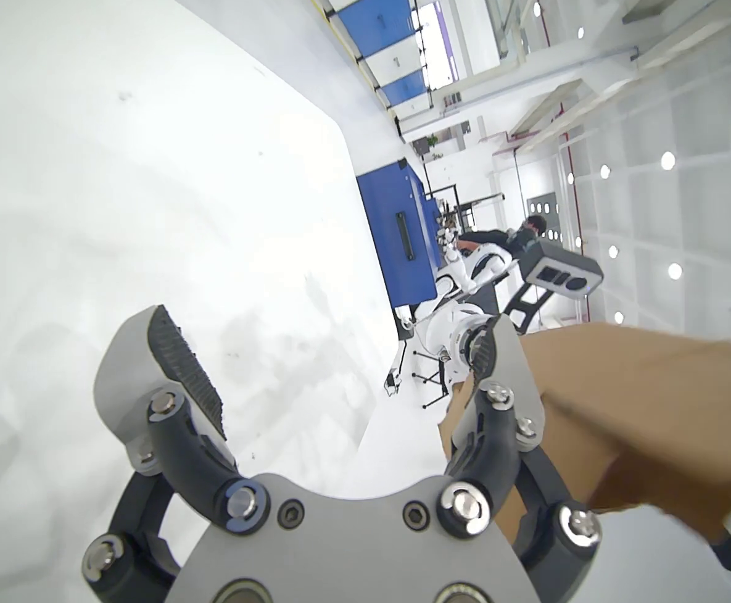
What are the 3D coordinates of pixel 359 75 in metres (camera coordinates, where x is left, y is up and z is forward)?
(0.094, 3.572, 4.630)

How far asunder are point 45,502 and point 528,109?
8454 mm

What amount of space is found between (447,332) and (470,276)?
2.29m

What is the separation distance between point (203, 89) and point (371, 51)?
5.51m

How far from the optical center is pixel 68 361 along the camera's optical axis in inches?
5.67

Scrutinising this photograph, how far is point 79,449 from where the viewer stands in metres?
0.14

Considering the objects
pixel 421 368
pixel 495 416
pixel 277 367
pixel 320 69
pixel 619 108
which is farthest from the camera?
pixel 619 108

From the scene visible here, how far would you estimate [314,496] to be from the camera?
0.06 meters

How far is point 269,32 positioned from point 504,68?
487.4 centimetres

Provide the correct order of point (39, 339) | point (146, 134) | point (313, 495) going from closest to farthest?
point (313, 495)
point (39, 339)
point (146, 134)

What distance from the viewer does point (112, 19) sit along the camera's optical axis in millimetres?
201

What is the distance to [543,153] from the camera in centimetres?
681.3

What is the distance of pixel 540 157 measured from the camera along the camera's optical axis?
269.48 inches

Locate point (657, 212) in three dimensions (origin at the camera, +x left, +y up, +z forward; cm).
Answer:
(-515.3, 158.6, 510.1)

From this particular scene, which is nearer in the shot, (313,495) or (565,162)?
(313,495)

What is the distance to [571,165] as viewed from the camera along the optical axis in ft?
22.94

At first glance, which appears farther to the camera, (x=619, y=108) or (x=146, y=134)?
(x=619, y=108)

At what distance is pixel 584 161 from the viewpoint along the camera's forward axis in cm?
665.3

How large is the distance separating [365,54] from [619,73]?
410.9 cm

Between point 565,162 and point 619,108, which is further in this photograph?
point 565,162

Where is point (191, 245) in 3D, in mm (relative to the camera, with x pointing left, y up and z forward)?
(147, 48, 241)

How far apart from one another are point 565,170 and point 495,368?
343.96 inches

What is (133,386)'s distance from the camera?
7.2 cm
